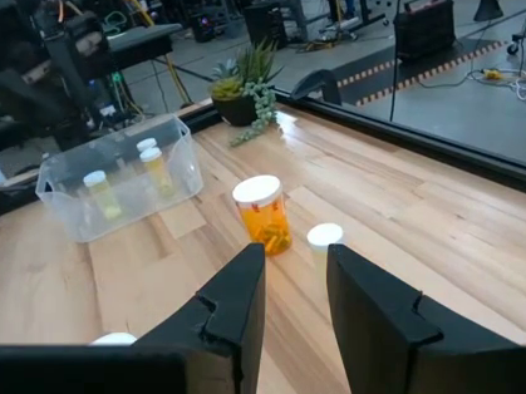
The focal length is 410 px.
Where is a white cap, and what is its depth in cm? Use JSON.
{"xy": [257, 191], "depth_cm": 37.6}
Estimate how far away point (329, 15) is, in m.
4.34
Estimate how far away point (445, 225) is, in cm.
37.1
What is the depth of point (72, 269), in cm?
47.0
